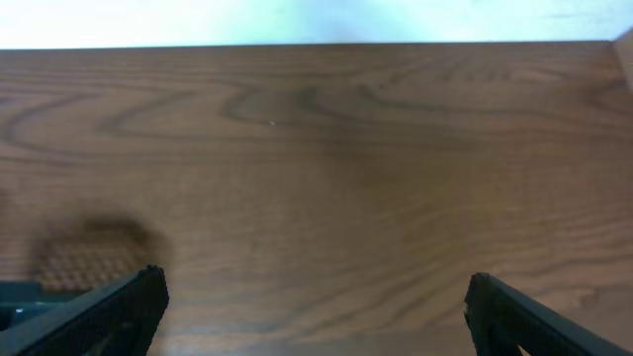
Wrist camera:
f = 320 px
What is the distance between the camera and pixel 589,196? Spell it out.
sixteen inches
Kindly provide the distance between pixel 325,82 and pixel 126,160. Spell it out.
ten inches
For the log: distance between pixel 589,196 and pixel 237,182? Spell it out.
seventeen inches
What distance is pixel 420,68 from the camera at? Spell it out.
seventeen inches
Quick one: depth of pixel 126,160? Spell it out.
fourteen inches
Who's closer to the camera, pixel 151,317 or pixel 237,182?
pixel 151,317
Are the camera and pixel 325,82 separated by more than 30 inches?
nope
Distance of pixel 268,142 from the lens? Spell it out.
fifteen inches
